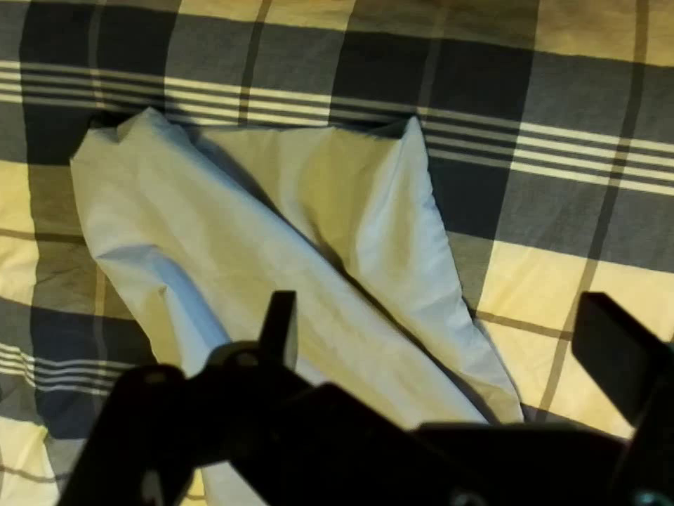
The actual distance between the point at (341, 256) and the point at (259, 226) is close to 78 millimeters.
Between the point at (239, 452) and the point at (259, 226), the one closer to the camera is the point at (239, 452).
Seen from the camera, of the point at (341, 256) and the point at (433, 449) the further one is the point at (341, 256).
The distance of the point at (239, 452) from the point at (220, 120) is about 394 millimeters.
